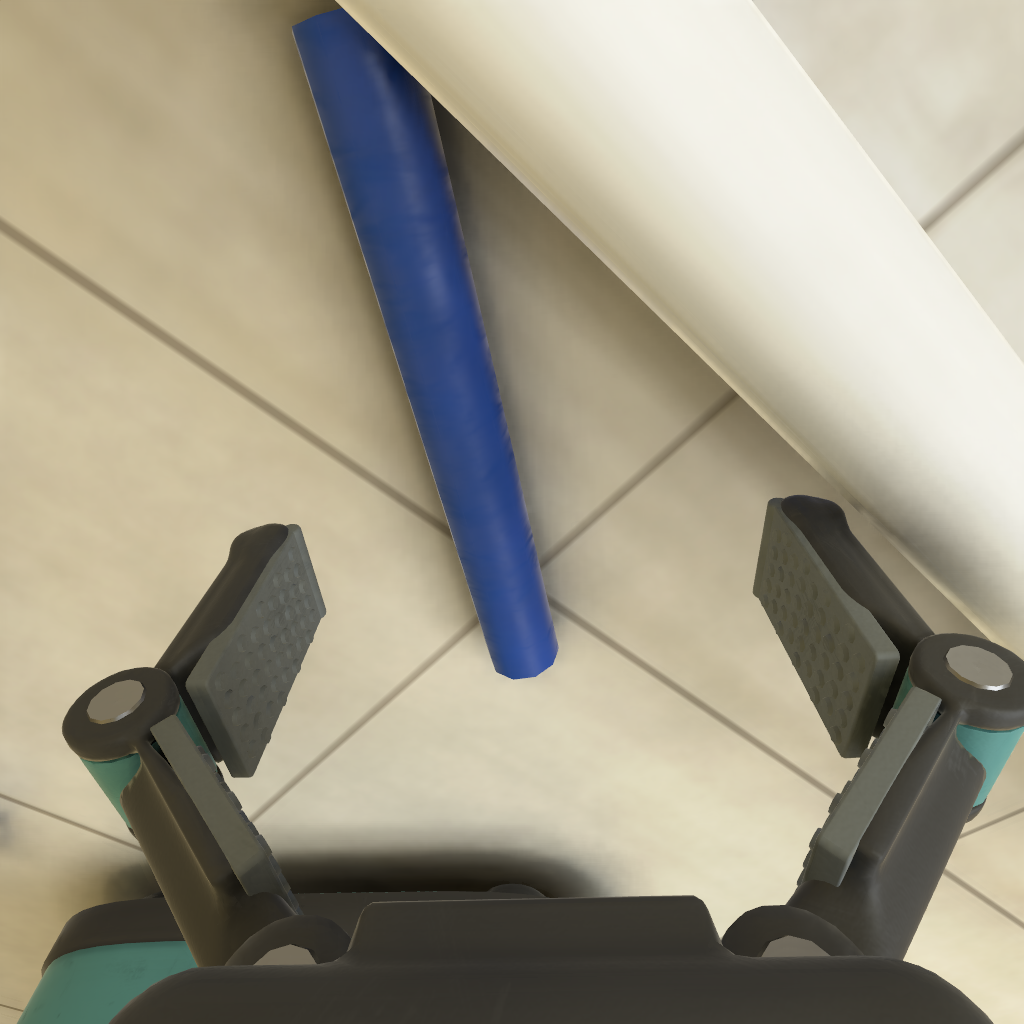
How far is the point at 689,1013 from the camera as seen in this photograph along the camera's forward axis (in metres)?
0.04

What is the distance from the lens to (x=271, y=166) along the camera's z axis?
0.682ft

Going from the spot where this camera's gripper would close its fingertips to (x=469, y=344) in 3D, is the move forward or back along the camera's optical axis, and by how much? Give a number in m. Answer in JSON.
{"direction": "forward", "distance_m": 0.075}

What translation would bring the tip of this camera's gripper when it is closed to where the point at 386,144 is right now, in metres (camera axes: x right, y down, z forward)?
(-0.040, -0.113, 0.040)

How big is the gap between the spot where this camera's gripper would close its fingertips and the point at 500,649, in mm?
158

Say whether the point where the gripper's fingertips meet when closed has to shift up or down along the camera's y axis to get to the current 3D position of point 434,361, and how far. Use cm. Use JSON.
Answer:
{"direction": "up", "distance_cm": 6.0}

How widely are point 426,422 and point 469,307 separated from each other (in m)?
0.04

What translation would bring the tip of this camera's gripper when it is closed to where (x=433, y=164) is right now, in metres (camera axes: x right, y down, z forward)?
(-0.028, -0.112, 0.049)

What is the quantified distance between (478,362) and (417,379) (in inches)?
0.86

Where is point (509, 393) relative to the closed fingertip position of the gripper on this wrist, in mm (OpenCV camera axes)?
(-5, -57, 114)

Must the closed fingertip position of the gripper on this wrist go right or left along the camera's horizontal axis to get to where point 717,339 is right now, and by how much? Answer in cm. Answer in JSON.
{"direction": "right", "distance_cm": 2.4}

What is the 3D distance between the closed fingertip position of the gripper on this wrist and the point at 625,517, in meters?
0.15

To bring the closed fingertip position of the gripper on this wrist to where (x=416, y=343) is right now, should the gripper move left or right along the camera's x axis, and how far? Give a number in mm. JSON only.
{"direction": "left", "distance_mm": 36}

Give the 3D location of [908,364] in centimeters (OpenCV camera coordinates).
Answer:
(5.2, -1.9, 8.2)

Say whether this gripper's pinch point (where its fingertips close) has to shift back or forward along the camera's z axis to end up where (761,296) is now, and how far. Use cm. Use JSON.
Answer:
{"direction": "back", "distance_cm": 5.9}

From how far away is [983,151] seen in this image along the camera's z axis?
0.662 feet

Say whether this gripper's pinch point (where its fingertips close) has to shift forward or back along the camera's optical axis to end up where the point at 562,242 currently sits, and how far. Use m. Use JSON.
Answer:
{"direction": "forward", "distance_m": 0.083}

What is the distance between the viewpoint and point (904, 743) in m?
0.08

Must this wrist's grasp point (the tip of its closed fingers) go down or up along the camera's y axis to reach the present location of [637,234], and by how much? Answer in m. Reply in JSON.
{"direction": "up", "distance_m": 0.044}

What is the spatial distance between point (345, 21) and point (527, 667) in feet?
0.79
